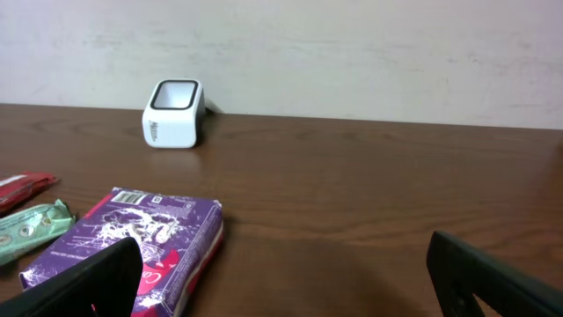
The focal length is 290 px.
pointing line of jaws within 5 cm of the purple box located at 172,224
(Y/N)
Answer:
N
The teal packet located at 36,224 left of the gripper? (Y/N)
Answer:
Y
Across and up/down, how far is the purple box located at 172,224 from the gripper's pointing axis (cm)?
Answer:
10 cm to the left; 9 cm down
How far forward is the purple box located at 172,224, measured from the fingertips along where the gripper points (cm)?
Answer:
13 cm
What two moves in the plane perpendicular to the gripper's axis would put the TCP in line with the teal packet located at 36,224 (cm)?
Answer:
25 cm to the left; 11 cm down
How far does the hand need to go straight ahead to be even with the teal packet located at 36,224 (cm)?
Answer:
16 cm
